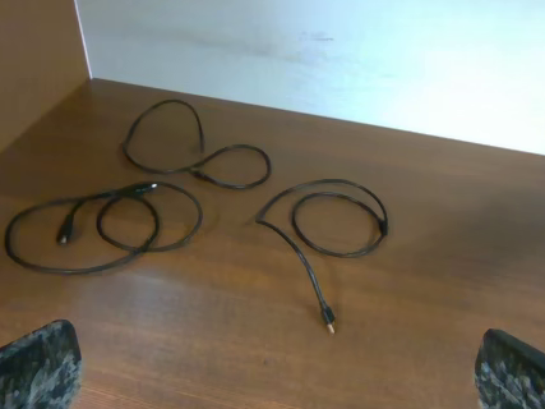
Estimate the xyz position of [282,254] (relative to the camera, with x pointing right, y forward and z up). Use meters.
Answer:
(0.016, 0.602, -0.073)

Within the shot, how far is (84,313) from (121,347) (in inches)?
2.65

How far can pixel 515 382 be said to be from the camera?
0.265 ft

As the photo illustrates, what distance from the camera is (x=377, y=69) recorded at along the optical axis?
837mm

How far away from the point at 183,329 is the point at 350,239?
0.282 meters

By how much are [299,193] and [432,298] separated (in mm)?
271

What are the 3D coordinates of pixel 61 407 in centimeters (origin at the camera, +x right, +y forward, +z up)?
(-4.4, 8.8, -4.2)

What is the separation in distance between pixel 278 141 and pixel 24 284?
49.6 cm

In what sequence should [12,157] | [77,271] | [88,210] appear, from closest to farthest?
[77,271] < [88,210] < [12,157]

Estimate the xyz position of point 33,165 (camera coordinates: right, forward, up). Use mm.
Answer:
(-397, 702, 65)

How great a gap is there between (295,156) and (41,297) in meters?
0.476

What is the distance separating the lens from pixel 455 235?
667 millimetres

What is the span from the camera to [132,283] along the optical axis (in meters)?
0.543

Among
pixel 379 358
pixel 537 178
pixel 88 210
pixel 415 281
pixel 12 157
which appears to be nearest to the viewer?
pixel 379 358

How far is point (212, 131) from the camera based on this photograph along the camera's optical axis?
83.4 centimetres

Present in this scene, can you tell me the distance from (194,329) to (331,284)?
0.627ft

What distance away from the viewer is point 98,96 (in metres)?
0.897

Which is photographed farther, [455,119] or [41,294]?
[455,119]

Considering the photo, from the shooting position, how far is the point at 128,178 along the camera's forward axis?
27.52 inches

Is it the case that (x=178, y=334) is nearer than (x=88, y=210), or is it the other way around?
(x=178, y=334)

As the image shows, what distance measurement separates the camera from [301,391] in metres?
0.454

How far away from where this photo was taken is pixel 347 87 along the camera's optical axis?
2.858 feet

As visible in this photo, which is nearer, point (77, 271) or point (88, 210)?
point (77, 271)
